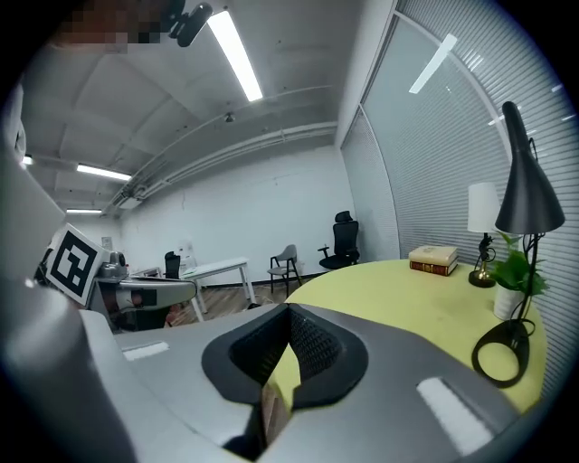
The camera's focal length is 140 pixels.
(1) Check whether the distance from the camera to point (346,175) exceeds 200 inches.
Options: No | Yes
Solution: No
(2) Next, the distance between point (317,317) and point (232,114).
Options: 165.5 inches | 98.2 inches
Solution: 98.2 inches
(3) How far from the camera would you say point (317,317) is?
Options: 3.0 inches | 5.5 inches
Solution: 3.0 inches
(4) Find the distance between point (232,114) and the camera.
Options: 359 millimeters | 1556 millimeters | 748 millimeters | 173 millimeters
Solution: 1556 millimeters
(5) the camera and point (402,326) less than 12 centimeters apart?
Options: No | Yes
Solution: No
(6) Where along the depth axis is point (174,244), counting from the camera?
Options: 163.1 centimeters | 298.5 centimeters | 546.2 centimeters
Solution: 298.5 centimeters
